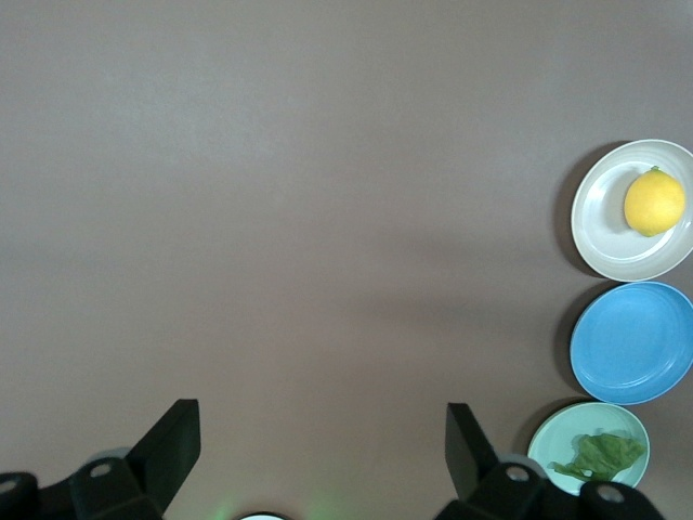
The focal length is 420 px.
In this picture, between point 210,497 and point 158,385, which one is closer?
point 158,385

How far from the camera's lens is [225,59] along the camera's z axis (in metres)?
0.535

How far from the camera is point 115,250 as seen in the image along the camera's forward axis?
0.581 metres

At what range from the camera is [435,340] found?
631 mm

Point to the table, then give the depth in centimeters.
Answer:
(322, 418), 65.0 centimeters

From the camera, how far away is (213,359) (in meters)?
0.622

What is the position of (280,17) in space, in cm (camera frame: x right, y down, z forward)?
(-8.7, -31.3, 52.8)

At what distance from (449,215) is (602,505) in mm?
521

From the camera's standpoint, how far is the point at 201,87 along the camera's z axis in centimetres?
54.1

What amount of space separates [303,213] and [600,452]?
1.977 ft

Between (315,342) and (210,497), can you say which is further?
(210,497)

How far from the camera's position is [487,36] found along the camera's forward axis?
544 mm

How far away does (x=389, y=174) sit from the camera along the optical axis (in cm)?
57.6

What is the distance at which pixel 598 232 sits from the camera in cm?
59.6

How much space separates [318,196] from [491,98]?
0.875 ft

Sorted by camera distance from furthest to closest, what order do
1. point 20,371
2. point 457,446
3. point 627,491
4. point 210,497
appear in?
1. point 210,497
2. point 20,371
3. point 457,446
4. point 627,491

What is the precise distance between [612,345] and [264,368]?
1.741 ft

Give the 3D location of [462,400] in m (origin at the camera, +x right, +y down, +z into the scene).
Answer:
(0.177, 0.212, 0.655)
